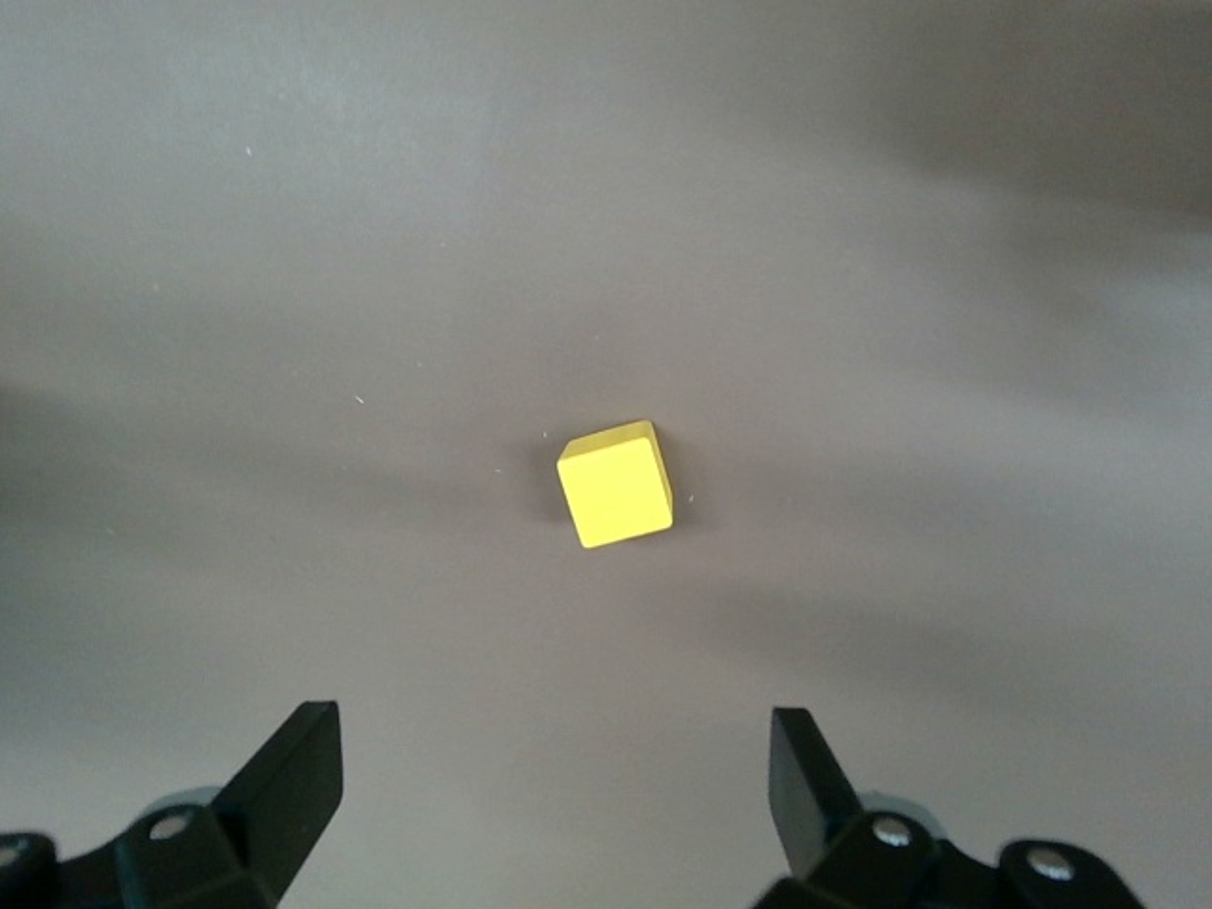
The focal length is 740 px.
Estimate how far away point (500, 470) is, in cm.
42.7
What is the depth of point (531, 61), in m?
0.375
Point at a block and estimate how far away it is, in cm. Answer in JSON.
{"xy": [618, 485], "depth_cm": 36.8}
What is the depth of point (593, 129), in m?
0.380
